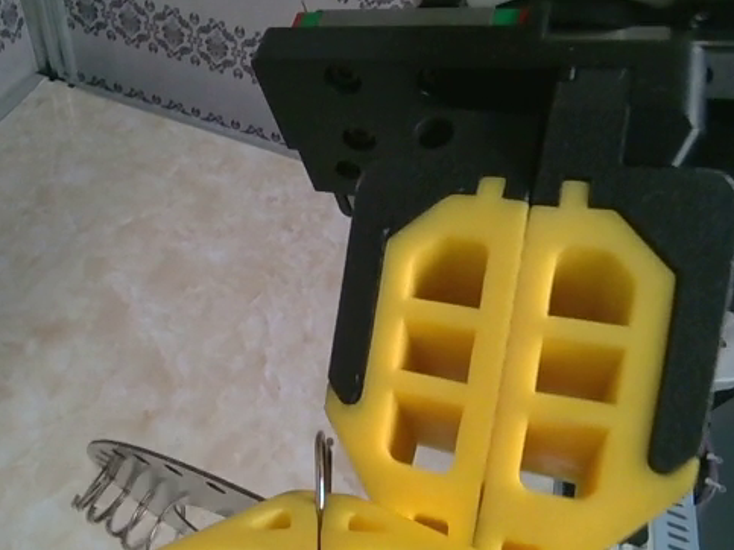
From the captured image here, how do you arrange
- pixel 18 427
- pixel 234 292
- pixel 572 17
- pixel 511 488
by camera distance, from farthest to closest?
pixel 234 292, pixel 18 427, pixel 572 17, pixel 511 488

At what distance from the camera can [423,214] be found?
0.306 feet

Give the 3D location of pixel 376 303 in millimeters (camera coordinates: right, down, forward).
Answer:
(1, 4, 92)

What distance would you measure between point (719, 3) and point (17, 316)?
0.587 meters

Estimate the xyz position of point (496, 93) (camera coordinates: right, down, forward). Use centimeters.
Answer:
(2.1, -3.0, 10.2)

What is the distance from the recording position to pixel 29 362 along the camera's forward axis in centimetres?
50.9

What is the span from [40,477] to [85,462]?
0.036m

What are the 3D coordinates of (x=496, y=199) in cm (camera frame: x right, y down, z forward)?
(1.9, -1.1, 9.1)

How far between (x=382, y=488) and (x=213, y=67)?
77.9 cm

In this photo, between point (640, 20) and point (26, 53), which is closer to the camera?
point (640, 20)

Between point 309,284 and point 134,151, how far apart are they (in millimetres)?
284

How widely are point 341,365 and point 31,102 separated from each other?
2.627 feet

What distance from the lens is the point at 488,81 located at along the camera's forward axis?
101mm

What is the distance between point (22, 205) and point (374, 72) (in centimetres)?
64.1

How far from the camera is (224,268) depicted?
24.49 inches

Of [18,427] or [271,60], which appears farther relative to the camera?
[18,427]

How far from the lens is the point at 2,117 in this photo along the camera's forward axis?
2.312 feet

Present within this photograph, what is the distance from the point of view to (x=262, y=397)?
0.536 metres

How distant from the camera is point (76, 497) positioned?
1.430 feet

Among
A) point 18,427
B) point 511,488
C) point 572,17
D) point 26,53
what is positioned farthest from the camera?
point 26,53

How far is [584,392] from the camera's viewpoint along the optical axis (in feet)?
0.311

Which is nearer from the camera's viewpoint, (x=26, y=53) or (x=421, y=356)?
(x=421, y=356)

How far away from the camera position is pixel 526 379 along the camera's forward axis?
0.086 meters
